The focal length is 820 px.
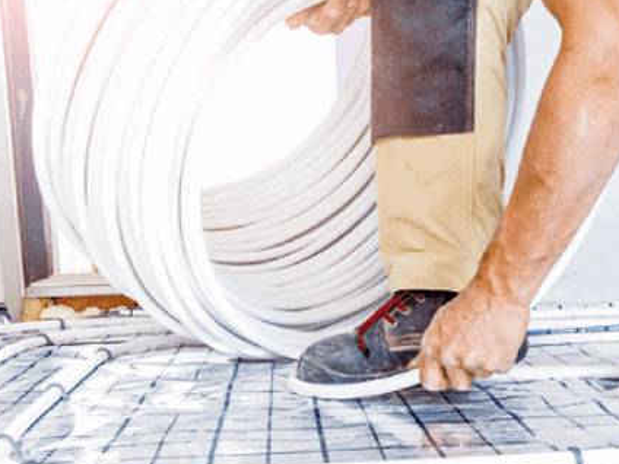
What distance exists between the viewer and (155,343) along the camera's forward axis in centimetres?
180

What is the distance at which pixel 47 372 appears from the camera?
64.2 inches

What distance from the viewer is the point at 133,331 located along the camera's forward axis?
1.93 m

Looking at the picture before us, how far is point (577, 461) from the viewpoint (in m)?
0.98

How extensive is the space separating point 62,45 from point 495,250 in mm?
952

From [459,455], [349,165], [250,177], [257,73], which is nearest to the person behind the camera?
[459,455]

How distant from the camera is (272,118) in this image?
2758mm

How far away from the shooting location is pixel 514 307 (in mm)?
1027

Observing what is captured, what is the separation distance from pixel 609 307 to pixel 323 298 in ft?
2.36

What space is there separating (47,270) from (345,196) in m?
1.01

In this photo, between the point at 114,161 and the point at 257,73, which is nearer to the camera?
the point at 114,161

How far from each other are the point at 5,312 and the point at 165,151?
0.93 m

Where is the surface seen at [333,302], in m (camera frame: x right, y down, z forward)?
(0.05, 0.15, 1.78)

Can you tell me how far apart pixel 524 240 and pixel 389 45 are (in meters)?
0.52

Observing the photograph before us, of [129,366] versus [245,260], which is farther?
[245,260]

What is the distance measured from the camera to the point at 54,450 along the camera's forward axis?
118cm

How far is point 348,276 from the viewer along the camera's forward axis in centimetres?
178

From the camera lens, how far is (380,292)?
174cm

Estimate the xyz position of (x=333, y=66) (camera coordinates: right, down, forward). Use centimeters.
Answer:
(8, -53, 263)

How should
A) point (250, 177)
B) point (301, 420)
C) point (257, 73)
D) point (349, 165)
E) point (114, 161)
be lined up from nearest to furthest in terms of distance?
1. point (301, 420)
2. point (114, 161)
3. point (349, 165)
4. point (250, 177)
5. point (257, 73)

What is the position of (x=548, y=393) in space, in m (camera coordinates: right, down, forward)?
(0.40, 0.27, 1.33)

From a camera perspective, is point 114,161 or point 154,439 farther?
point 114,161

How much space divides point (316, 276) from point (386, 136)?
1.75ft
